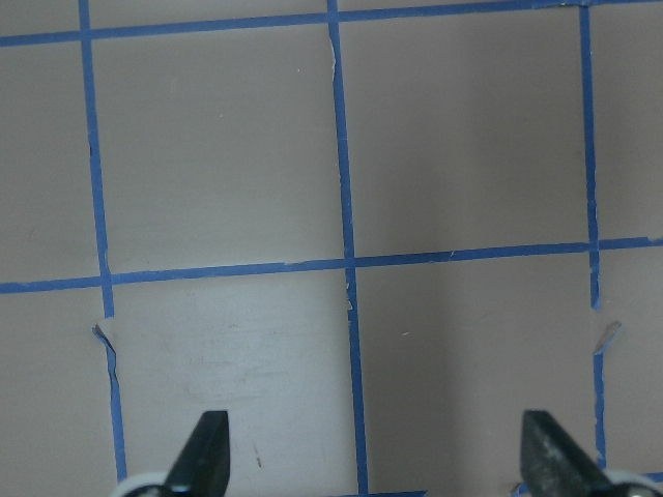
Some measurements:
Give the depth of the spot at pixel column 38, row 78 relative to the camera.
[A] 0.462 m [B] 1.941 m [C] 0.947 m
-> A
how far is the spot at pixel column 200, row 23 from the spot at pixel column 148, row 420 in real life
[A] 0.667 m [B] 0.392 m
-> B
Distance from camera to the spot at pixel column 617, row 119: does it exceed 1.1 m?
[A] Yes [B] No
-> B
Could you work out the distance between the spot at pixel column 84, row 47 and the spot at pixel column 617, row 119?
[A] 0.308 m [B] 0.522 m
-> B
